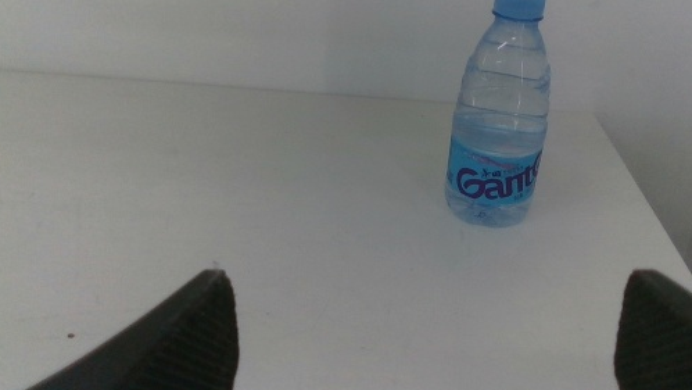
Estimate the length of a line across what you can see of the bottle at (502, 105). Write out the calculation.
Actual size ~ 6.0 cm
Endpoints: (458, 97), (546, 113)
Apparent size = sqrt((546 - 458)**2 + (113 - 97)**2) = 89 px
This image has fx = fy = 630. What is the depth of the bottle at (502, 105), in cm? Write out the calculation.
Depth = focal length * actual size / apparent size = 630 * 6.0 / 89 = 42.5 cm
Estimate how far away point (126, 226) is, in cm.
41.5
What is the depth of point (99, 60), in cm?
62.2
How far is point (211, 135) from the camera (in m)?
0.54
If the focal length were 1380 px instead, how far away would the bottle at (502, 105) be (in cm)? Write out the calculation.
Depth = focal length * actual size / apparent size = 1380 * 6.0 / 89 = 93.0 cm
